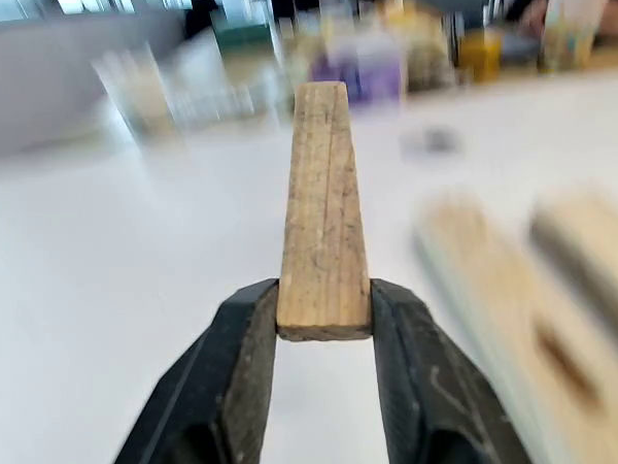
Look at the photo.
how far away is point (446, 261) from the camera in this shot
Answer in mm.
190 millimeters
Estimate how far from the lens the short wooden crossbar at (324, 219) is. Answer in mm.
113 millimeters
From where this photo was taken, how far away is point (380, 359) (mm)?
77 millimeters
Compare point (389, 296) with point (436, 296): which one is closer to the camera?
point (389, 296)
